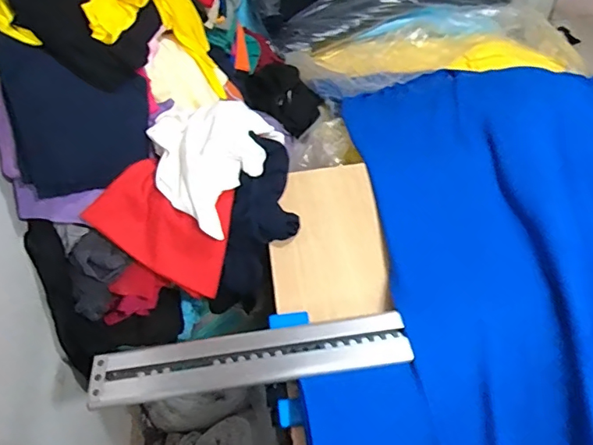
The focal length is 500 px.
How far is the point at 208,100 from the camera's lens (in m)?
1.250

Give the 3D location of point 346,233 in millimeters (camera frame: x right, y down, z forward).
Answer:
(98, 22, 979)

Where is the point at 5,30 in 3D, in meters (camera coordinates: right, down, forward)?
(-0.495, -0.326, 0.858)

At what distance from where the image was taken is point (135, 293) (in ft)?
3.371

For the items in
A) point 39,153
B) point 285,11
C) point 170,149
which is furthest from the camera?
point 285,11

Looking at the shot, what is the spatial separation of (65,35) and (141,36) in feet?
0.506

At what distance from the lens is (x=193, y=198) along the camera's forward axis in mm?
956

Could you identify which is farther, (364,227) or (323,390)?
(364,227)

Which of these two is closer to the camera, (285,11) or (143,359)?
(143,359)

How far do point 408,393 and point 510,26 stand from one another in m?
1.710

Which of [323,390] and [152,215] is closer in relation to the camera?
[323,390]

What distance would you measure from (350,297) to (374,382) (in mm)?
177

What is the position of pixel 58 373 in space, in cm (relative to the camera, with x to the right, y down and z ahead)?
(-48.1, 30.4, 101.5)

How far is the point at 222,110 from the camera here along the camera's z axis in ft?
3.415

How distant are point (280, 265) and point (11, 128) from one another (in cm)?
53.5

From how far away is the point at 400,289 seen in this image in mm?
862

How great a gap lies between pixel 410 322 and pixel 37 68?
78.7 cm

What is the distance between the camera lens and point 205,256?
38.00 inches

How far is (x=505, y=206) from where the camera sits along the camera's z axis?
969 millimetres

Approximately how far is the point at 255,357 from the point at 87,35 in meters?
0.669

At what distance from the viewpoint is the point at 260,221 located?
3.239 feet

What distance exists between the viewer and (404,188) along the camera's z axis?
3.390 ft

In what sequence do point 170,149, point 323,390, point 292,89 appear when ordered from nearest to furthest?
point 323,390, point 170,149, point 292,89
